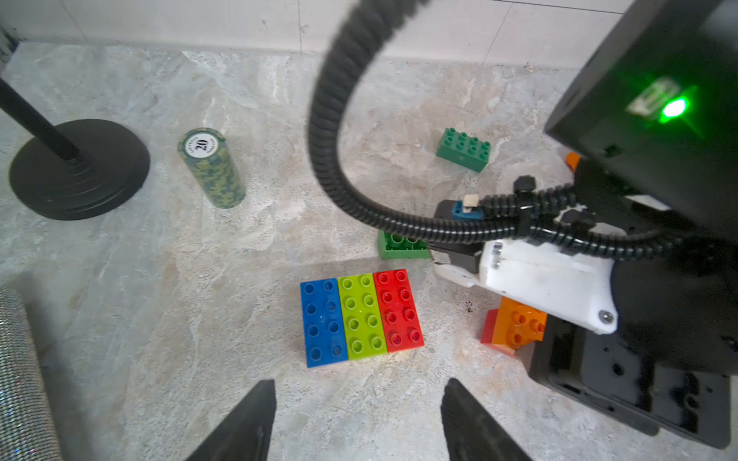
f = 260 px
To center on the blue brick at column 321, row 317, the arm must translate left.
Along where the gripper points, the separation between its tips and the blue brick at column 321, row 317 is 4 in.
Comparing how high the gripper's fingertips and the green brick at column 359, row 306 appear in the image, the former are lower.
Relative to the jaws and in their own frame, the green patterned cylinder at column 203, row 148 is 5 in to the left, 2 in up and 7 in forward.
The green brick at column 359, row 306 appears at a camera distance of 8 in.
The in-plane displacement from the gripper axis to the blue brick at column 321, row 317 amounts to 1 in to the left and 2 in down.
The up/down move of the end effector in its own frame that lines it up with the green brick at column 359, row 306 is 2 in down.
